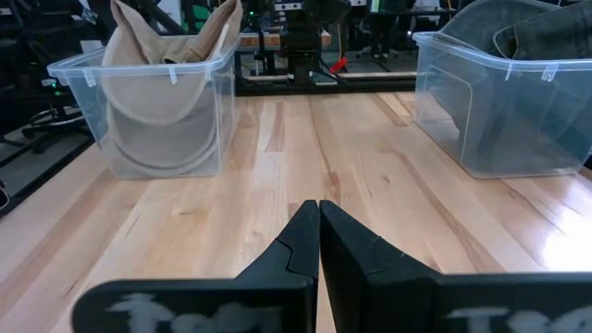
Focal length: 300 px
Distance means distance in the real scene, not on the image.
point 393,161–point 344,174 distance: 8.1 centimetres.
more distant of point 393,161 / point 534,207: Point 393,161.
point 296,88/point 126,101 closer to camera: Point 126,101.
